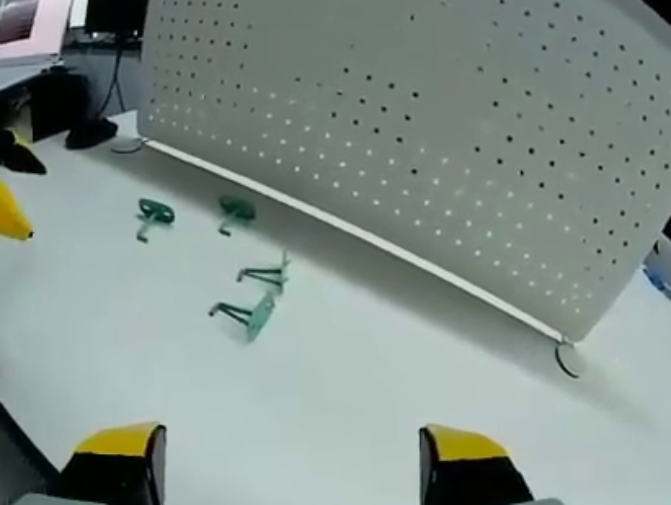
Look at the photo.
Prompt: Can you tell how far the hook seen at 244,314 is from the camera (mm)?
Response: 261 mm.

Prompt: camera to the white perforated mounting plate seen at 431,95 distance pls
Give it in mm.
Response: 307 mm.

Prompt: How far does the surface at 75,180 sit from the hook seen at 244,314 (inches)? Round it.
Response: 12 in.

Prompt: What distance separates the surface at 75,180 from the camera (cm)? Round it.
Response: 34 cm.

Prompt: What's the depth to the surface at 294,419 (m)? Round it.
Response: 0.20 m.

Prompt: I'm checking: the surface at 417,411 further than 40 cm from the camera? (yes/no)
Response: No.

